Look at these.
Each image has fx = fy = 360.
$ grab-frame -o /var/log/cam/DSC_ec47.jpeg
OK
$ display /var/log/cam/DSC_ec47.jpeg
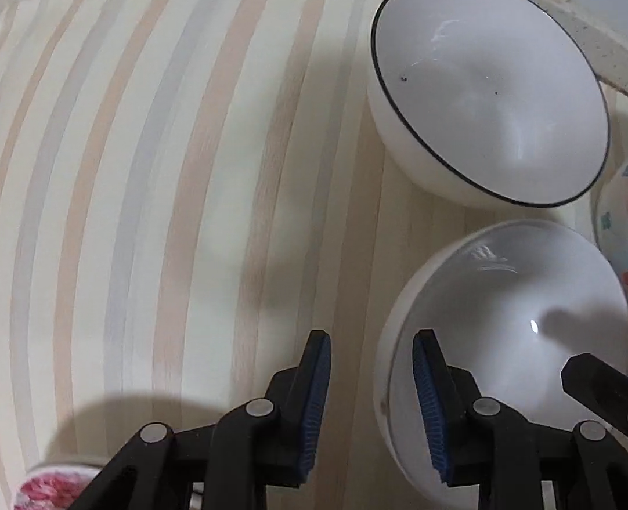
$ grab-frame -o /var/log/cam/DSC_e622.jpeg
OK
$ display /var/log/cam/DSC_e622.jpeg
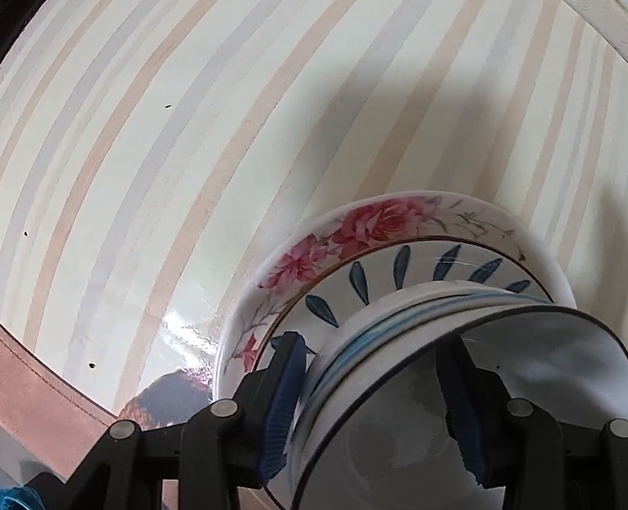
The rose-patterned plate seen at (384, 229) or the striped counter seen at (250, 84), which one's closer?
The rose-patterned plate
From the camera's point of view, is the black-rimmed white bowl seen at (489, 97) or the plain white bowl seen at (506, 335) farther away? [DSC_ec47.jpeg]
The black-rimmed white bowl
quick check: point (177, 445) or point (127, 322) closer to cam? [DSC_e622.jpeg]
Point (177, 445)
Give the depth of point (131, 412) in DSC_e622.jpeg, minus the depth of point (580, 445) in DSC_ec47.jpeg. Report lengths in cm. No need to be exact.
14 centimetres
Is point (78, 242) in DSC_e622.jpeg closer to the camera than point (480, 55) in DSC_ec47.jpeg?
No
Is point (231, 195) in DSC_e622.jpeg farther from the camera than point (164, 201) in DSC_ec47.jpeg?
Yes
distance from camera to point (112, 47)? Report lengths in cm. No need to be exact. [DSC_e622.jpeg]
19 centimetres
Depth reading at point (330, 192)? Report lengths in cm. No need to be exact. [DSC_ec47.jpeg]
17 centimetres
